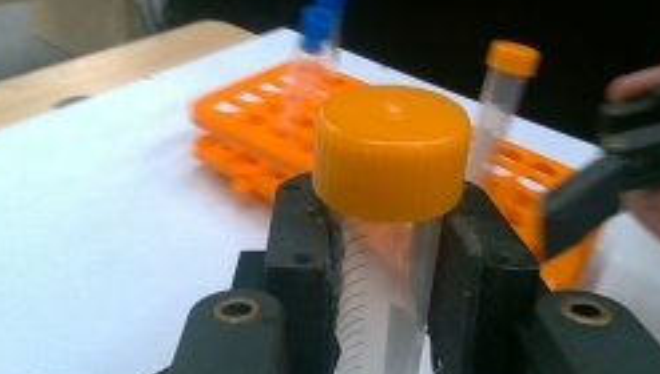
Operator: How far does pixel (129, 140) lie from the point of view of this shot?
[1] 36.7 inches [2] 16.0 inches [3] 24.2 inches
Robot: 2
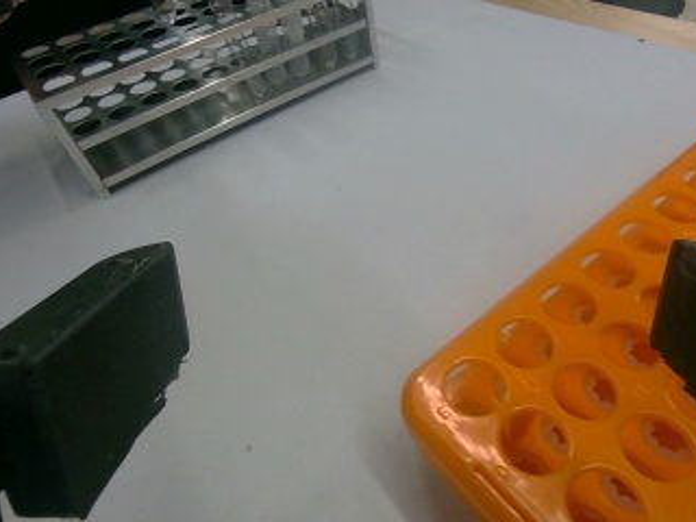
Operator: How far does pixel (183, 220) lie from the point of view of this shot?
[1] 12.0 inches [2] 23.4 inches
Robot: 1
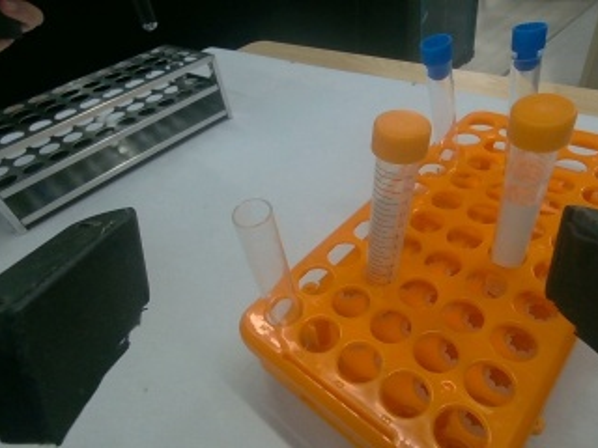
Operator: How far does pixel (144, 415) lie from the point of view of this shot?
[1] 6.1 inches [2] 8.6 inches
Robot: 2
